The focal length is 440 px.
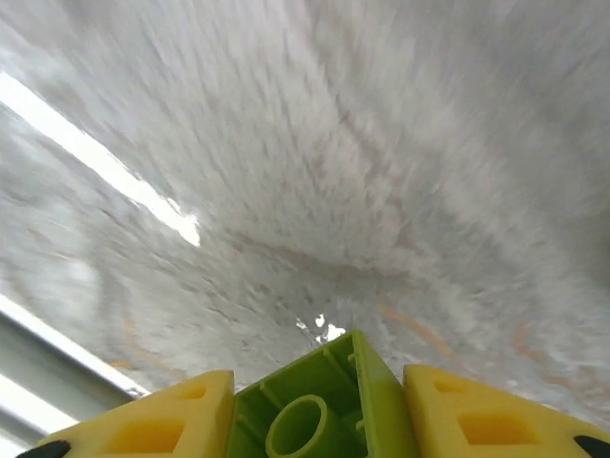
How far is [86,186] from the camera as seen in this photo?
0.109 metres

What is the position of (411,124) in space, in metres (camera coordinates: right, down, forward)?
(0.026, -0.026, 0.106)

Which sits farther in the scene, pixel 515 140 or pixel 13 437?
pixel 13 437

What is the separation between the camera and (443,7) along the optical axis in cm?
9.9

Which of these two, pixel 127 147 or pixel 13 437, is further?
pixel 13 437

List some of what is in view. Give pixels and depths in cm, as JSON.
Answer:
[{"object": "green brick", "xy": [319, 432], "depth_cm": 8.6}]

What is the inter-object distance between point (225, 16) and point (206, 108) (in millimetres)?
21

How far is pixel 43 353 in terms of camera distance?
0.402 ft

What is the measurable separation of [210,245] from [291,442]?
0.051 metres

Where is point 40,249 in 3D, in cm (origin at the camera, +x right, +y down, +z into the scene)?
(-6.8, 0.5, 11.4)

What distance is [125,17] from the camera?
9.8cm

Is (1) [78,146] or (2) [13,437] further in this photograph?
(2) [13,437]

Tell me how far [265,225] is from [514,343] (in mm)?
79

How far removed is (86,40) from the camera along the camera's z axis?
0.099m

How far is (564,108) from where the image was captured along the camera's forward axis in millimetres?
106

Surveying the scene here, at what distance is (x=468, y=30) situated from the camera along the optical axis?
0.330ft

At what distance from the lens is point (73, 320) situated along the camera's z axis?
0.393 feet
